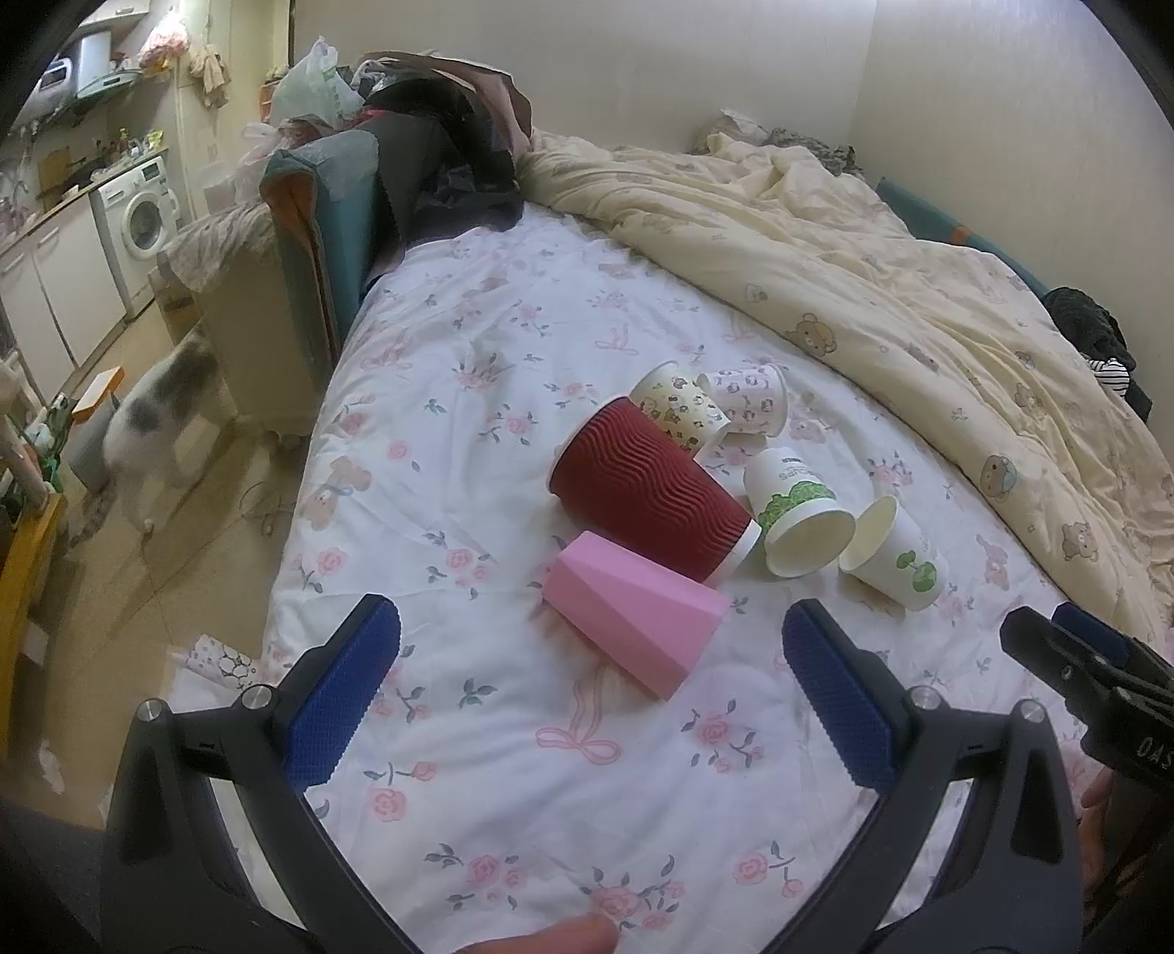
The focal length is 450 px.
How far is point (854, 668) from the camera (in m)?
0.07
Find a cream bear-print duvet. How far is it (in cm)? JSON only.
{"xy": [917, 293], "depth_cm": 62.8}
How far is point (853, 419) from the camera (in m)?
0.43
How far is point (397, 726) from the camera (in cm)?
20.9
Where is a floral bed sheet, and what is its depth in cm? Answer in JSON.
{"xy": [469, 352], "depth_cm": 43.0}
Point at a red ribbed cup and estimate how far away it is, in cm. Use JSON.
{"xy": [653, 488], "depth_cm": 27.5}
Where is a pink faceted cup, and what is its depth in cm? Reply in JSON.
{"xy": [635, 624], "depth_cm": 22.5}
